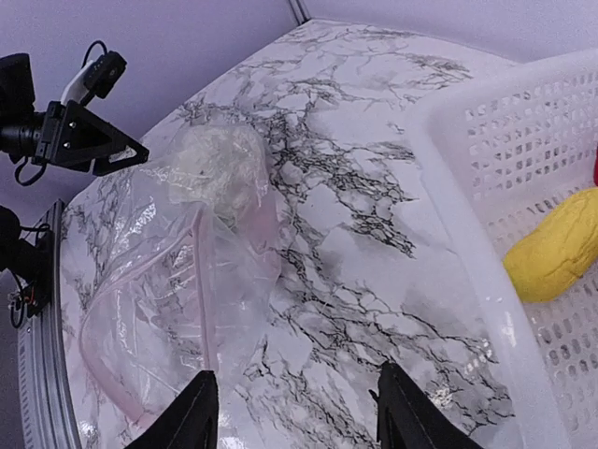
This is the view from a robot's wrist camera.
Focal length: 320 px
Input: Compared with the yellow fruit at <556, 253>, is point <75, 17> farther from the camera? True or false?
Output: true
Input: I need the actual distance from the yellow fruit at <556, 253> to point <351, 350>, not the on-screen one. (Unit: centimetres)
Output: ~15.3 centimetres
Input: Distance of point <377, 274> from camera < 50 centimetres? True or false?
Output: true
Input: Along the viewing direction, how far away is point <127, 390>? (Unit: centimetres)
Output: ~25.0 centimetres
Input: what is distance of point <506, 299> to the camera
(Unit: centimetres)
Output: ~10.3 centimetres
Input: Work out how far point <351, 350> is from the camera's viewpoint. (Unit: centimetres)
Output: ~21.7 centimetres
